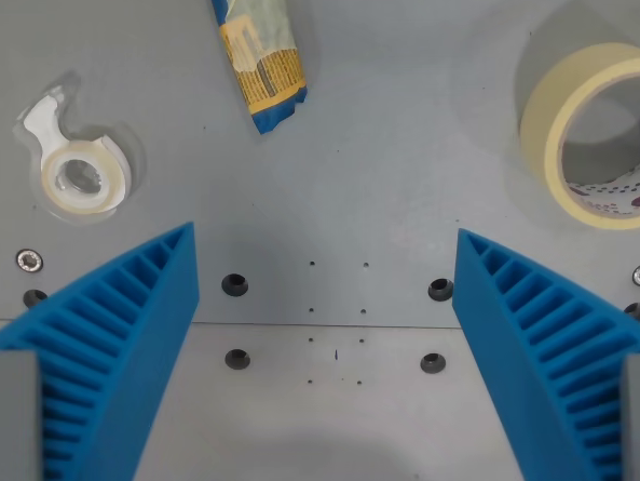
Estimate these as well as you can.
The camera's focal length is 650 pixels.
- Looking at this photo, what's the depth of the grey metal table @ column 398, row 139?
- The grey metal table @ column 398, row 139 sits about 40.0 centimetres away.
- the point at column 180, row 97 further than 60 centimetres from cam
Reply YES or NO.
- NO
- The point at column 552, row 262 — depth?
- Somewhere near 43.5 centimetres.
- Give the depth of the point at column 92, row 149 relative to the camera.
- The camera is 39.6 centimetres from the point at column 92, row 149.
